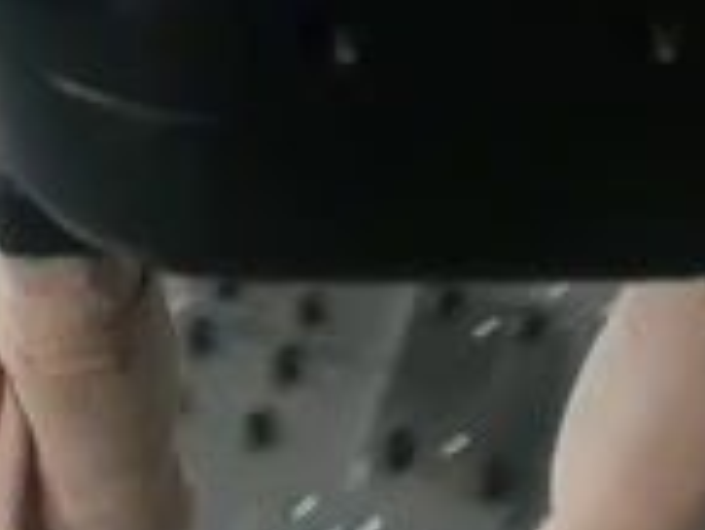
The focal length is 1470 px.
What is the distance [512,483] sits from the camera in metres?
0.45

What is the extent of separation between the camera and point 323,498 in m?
0.43

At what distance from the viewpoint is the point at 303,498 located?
43.3 cm

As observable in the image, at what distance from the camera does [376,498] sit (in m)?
0.44

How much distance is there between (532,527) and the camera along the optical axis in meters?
0.44

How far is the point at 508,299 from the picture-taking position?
51.8cm

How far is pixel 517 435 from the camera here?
0.47 m

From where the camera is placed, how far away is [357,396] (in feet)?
1.55
